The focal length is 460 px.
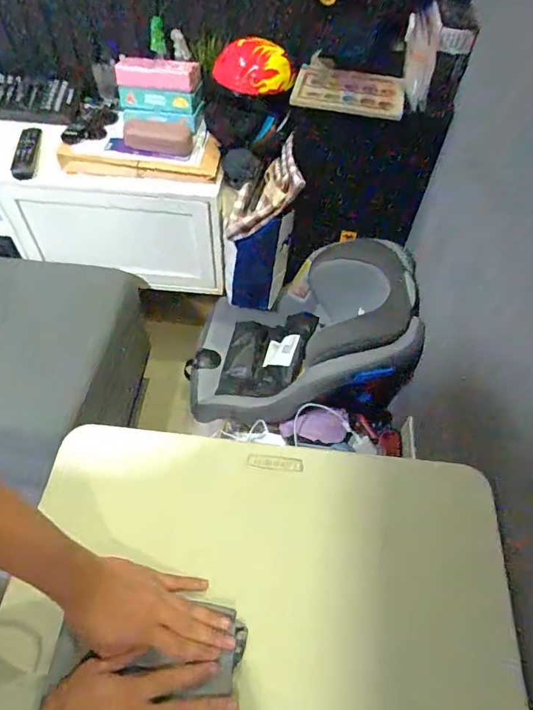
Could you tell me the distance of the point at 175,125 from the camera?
1115 mm

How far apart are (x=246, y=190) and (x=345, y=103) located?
0.317 metres

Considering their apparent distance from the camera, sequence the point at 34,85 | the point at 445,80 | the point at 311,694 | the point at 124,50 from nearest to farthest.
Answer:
the point at 311,694
the point at 445,80
the point at 124,50
the point at 34,85

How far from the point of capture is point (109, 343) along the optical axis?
147.7cm

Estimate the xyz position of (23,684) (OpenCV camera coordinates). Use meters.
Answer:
(-0.256, 0.347, 0.478)

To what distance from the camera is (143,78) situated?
114.3cm

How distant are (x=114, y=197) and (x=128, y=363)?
0.544 meters

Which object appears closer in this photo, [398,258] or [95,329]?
[398,258]

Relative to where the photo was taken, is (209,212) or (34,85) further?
(34,85)

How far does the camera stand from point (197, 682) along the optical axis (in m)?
0.469

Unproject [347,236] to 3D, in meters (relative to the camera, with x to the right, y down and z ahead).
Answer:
(0.221, -0.320, 1.253)

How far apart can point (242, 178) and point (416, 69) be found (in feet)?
1.493

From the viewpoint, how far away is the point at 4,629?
1.653 ft

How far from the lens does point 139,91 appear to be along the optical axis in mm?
1129

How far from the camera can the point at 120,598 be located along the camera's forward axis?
0.476m

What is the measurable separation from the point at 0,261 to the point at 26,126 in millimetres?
392

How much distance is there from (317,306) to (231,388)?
34.4cm

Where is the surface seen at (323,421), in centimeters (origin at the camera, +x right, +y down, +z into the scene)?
(14.7, 17.1, 118.0)

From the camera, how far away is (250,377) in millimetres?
1325

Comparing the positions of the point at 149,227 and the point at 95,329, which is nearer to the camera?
the point at 149,227

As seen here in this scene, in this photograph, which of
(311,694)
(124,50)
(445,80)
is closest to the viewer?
(311,694)

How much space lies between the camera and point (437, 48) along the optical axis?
0.963 metres

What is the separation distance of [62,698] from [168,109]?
1171mm
